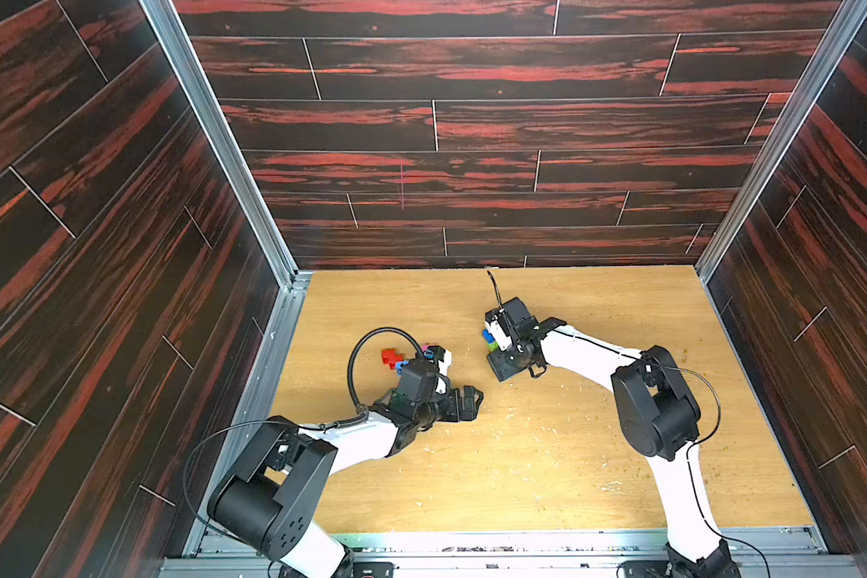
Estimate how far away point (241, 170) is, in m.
0.971
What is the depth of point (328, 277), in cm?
123.4
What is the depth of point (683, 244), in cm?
119.2
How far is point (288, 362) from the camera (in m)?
1.062
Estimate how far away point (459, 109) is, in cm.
87.9
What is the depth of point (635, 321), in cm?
112.1
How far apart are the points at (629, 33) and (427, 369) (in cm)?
69.4
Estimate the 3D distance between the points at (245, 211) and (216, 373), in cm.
39.2
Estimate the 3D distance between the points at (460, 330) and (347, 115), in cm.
54.5
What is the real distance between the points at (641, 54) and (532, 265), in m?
0.553
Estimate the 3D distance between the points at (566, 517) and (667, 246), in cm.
76.5
